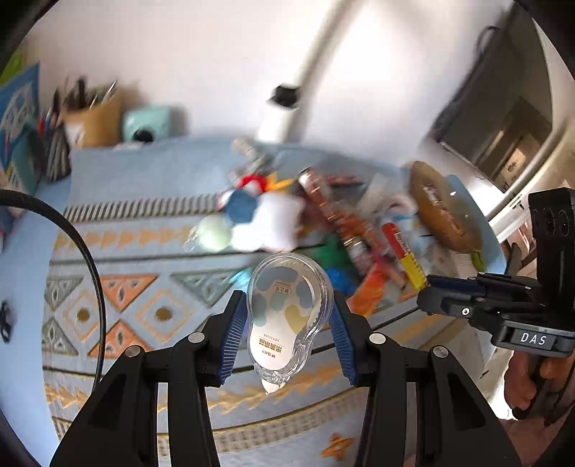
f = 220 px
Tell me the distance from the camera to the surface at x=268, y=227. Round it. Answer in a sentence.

Looking through the camera, the surface at x=268, y=227 is about 8 inches away.

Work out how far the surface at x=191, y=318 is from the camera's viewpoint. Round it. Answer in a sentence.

In camera coordinates, the surface at x=191, y=318 has a depth of 8 inches.

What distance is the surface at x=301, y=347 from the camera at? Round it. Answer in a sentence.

The z-distance from the camera to the surface at x=301, y=347 is 4 inches.

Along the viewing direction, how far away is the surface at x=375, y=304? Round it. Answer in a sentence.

The surface at x=375, y=304 sits 9 inches from the camera.

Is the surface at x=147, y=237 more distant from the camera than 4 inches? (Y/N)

Y

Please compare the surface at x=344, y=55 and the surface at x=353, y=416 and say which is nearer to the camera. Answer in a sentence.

In the depth comparison of the surface at x=344, y=55 and the surface at x=353, y=416, the closer one is the surface at x=353, y=416.

